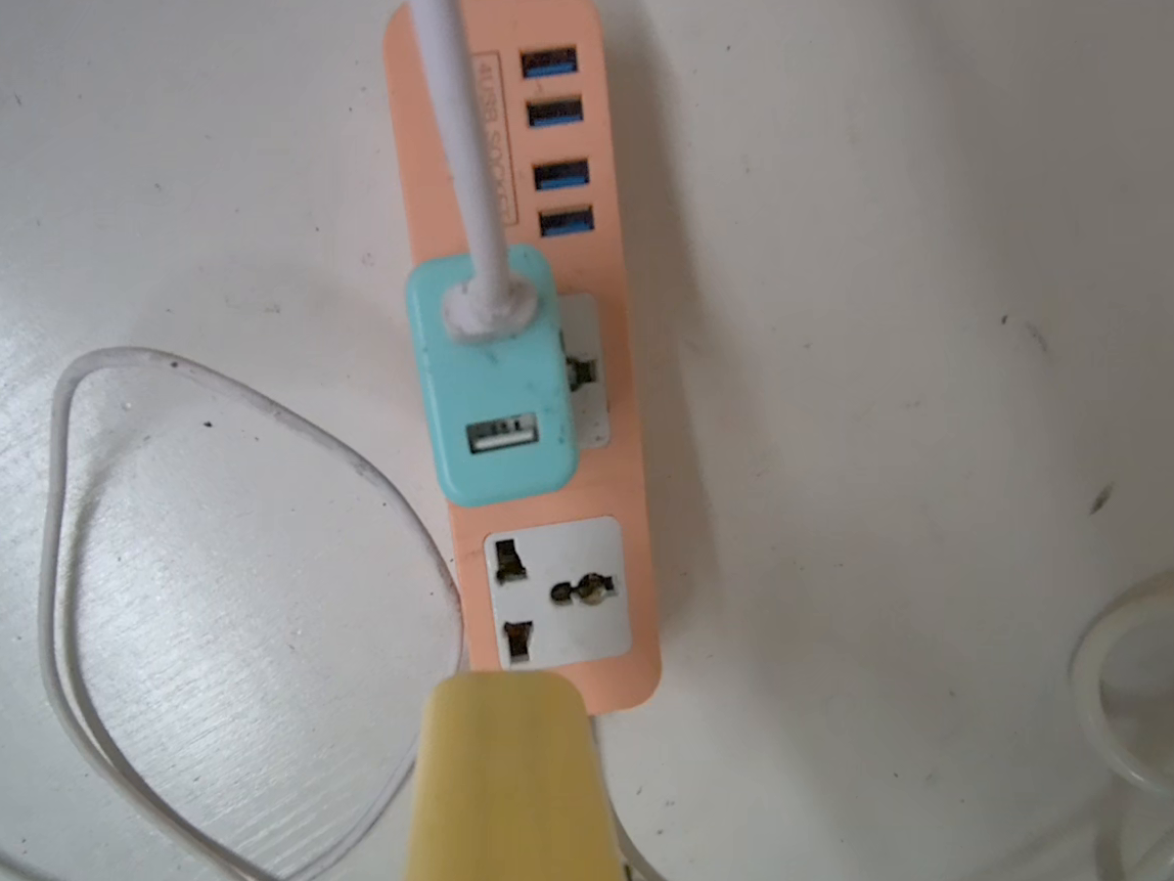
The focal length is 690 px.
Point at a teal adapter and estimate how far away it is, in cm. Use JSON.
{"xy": [496, 387], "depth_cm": 14.2}
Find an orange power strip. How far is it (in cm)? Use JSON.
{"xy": [523, 20], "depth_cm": 15.1}
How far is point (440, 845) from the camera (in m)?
0.078
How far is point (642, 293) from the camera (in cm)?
18.9
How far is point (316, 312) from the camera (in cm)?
18.4
